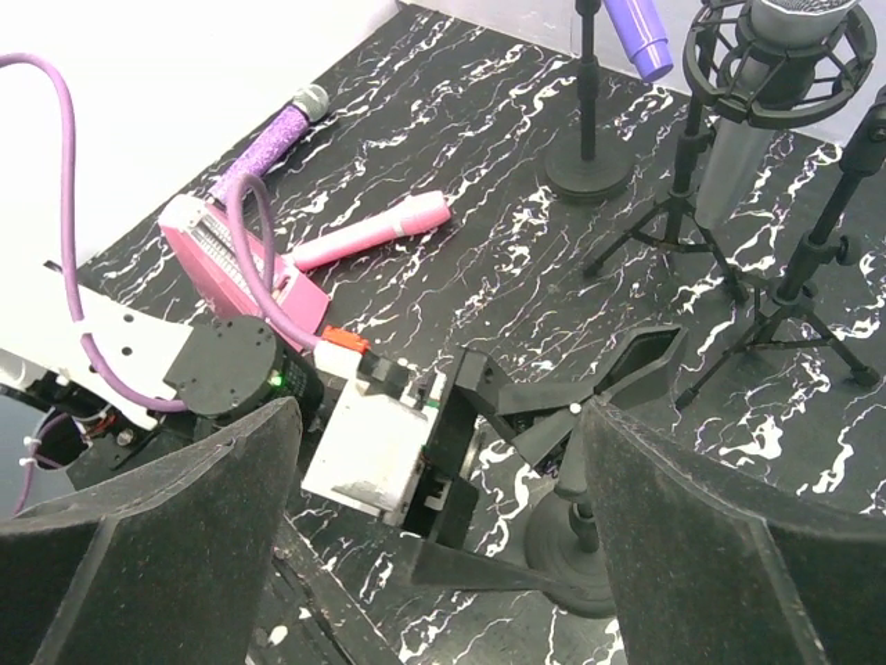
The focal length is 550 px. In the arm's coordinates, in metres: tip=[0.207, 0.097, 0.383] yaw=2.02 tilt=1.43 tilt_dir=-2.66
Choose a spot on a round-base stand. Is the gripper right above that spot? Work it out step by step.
Round-base stand: at (551, 550)
Spot straight below the gripper: (541, 588)
Error right in the picture ≈ 0.013 m
Error up in the picture ≈ 0.028 m
Picture right, in the arm's axes = (cos(yaw), sin(yaw)) = (cos(2.02), sin(2.02)) = (-0.434, 0.901)
Picture up, in the arm's axes = (-sin(yaw), cos(yaw)) = (-0.901, -0.434)
Move = error right × picture right + error up × picture up = 0.013 × (-0.434, 0.901) + 0.028 × (-0.901, -0.434) = (-0.031, 0.000) m
Goal = tip + move = (0.207, 0.097) + (-0.031, 0.000) = (0.176, 0.097) m
Distance to move = √((-0.031)² + 0.000²) = 0.031 m
Lined up (within 0.02 m)? 0.031 ≥ 0.02, so no
